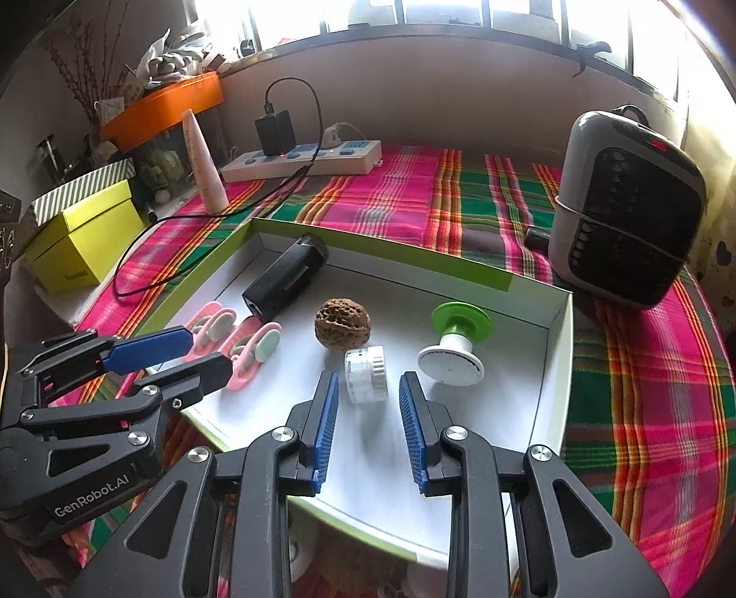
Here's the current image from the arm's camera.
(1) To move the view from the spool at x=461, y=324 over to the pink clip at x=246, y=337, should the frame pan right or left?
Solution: Left.
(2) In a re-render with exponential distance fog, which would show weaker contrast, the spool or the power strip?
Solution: The power strip.
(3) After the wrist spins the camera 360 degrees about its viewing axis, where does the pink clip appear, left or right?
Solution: Left.
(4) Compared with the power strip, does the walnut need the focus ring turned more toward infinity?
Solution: No.
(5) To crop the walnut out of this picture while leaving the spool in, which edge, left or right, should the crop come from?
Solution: Left.
